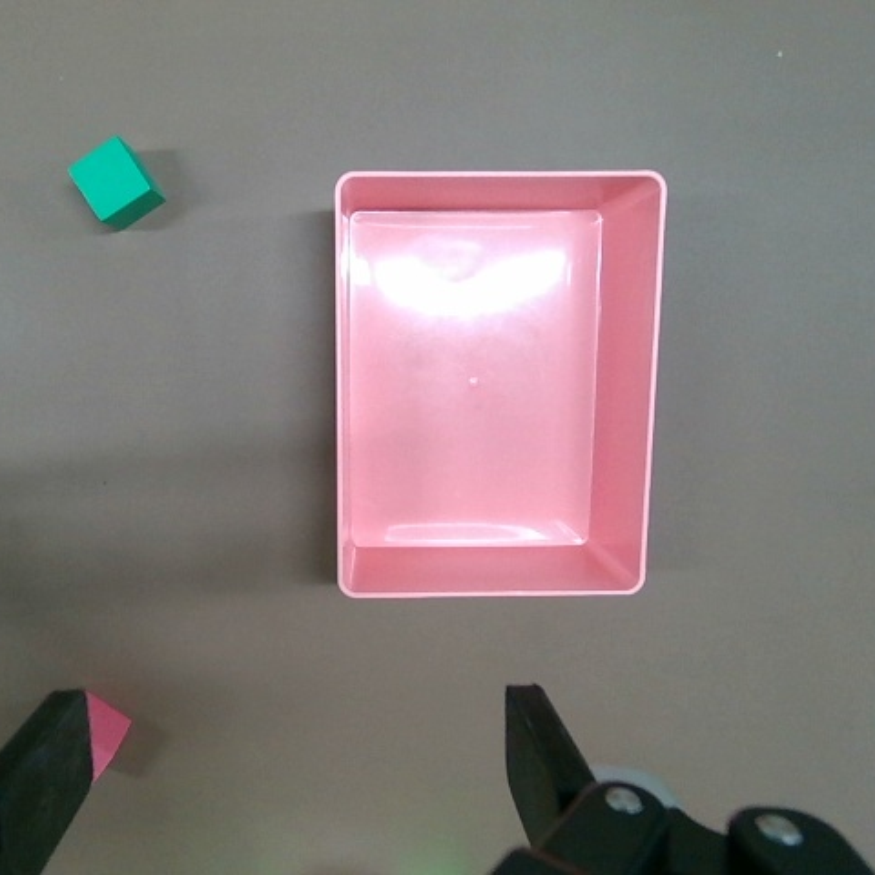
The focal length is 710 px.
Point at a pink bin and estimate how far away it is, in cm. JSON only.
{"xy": [500, 292], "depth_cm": 61.6}
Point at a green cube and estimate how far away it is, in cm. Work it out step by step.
Pixel: (112, 177)
Endpoints: (89, 203), (143, 165)
Span in pixels = sqrt((143 - 89)^2 + (203 - 165)^2) = 66 px
True span: about 5.2 cm
Distance = focal length * true span / span in pixels = 710 * 5.2 / 66 = 55.9 cm
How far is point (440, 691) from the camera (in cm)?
67.4
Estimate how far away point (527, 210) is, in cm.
60.4
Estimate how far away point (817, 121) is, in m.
0.591
